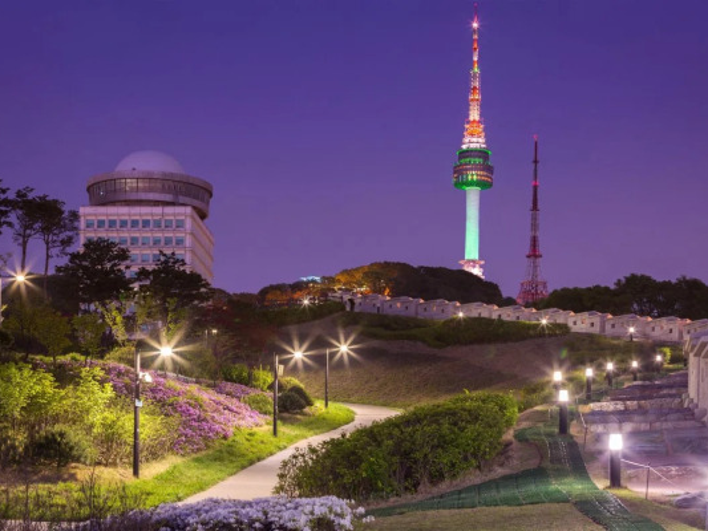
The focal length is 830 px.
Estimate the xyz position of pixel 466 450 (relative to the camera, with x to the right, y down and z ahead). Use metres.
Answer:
(2.64, 4.34, 19.31)

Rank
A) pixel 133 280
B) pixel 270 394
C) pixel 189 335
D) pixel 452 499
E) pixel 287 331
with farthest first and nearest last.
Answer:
pixel 287 331 → pixel 133 280 → pixel 189 335 → pixel 270 394 → pixel 452 499

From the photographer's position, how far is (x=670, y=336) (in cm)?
7010

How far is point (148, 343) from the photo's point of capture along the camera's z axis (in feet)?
162

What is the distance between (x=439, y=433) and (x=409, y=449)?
871 millimetres

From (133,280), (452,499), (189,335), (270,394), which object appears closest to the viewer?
(452,499)

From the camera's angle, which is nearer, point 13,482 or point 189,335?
point 13,482

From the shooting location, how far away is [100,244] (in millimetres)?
61078

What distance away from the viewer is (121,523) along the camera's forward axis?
9.99 meters

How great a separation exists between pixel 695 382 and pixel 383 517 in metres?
16.8

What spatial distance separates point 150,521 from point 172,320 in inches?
1405

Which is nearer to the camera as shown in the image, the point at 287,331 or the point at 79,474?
the point at 79,474

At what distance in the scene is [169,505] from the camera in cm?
1149

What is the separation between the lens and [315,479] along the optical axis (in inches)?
695

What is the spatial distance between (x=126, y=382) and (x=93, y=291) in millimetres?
31606

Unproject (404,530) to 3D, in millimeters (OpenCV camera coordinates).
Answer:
(707, 3709, 11546)

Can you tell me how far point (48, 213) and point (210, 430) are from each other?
130 ft

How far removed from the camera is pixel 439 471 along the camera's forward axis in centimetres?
1880

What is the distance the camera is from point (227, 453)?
25.9m

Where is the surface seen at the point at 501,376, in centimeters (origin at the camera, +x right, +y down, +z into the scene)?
(980, 738, 5484)

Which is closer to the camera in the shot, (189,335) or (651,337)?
(189,335)

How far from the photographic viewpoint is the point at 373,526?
476 inches

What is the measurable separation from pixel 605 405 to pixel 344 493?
12.5 m
